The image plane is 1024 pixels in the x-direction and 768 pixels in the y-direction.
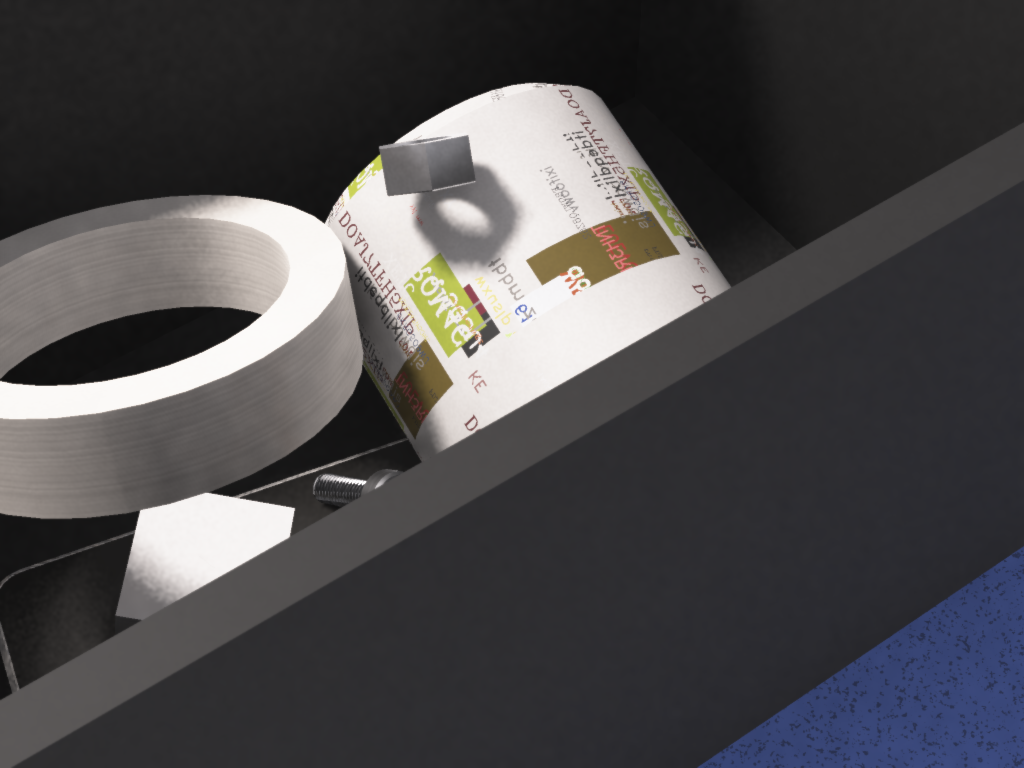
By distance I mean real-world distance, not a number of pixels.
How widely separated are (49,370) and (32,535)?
0.159 ft

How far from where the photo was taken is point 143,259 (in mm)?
429

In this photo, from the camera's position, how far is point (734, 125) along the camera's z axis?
522 millimetres

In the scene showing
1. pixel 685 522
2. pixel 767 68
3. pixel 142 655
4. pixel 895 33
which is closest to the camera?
pixel 142 655

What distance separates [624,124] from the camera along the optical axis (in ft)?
1.828

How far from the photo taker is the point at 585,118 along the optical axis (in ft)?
1.358

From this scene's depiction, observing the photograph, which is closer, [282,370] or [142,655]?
[142,655]

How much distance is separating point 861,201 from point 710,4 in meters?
0.071

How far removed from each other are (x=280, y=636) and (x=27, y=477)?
4.41 inches

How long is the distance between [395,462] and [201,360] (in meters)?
0.116

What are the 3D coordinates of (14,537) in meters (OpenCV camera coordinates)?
(-0.130, 0.040, 0.466)

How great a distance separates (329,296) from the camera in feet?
1.242

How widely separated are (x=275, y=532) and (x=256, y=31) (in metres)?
0.128

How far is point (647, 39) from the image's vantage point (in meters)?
0.541

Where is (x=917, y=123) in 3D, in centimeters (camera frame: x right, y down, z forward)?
(10.2, -6.5, 44.8)

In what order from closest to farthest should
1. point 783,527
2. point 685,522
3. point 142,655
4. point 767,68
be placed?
point 142,655
point 685,522
point 783,527
point 767,68

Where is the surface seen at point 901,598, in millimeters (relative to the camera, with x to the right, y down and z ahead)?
(95, 52, 435)

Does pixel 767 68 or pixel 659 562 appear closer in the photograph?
pixel 659 562

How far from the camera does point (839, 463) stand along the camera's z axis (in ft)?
1.154

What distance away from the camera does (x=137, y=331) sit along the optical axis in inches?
19.64

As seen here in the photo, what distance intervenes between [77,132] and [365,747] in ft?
0.637

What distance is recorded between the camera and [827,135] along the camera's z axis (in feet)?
1.589

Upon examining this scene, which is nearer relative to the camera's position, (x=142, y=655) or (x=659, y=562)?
(x=142, y=655)
